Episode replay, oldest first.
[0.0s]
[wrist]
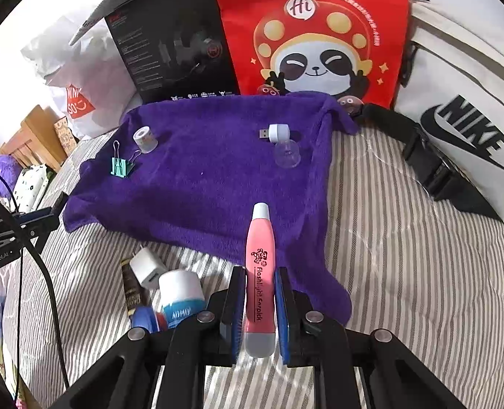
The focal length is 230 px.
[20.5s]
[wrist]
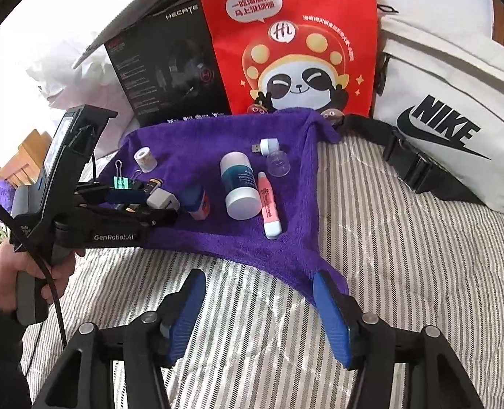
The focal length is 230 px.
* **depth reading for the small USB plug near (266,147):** 283 millimetres.
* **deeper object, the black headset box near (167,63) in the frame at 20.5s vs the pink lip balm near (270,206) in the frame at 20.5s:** The black headset box.
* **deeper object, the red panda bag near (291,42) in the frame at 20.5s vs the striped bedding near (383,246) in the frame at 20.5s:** The red panda bag.
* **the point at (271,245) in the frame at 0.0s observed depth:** 122 millimetres.
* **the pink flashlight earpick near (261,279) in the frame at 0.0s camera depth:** 114 millimetres.
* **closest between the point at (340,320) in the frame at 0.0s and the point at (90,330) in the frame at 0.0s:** The point at (340,320) in the frame at 0.0s.
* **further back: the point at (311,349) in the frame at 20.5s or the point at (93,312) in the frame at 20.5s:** The point at (93,312) in the frame at 20.5s.
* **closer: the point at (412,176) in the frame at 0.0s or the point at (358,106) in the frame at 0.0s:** The point at (412,176) in the frame at 0.0s.
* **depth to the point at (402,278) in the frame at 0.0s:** 157 millimetres.
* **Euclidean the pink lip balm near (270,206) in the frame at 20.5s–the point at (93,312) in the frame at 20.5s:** 253 millimetres.
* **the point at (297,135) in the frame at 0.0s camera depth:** 266 millimetres.
